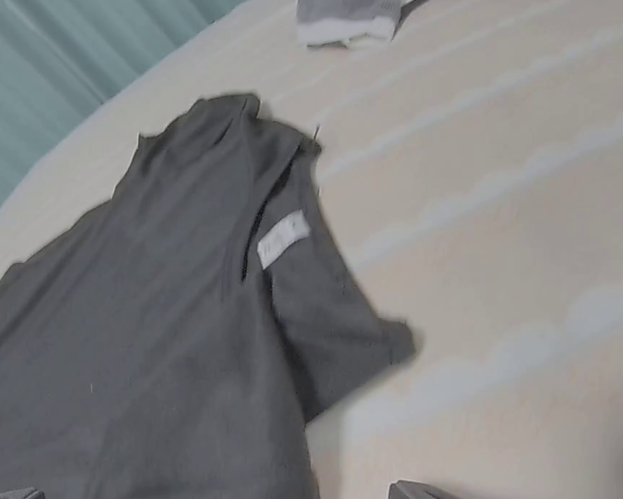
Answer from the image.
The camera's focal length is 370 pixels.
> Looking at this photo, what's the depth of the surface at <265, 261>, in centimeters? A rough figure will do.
About 20 cm
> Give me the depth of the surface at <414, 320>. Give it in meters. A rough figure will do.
About 0.15 m
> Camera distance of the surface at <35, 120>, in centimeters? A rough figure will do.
About 147 cm
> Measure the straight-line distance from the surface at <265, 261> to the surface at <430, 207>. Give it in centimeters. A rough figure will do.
About 9 cm
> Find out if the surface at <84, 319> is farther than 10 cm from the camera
Yep
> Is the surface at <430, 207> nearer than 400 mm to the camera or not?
Yep
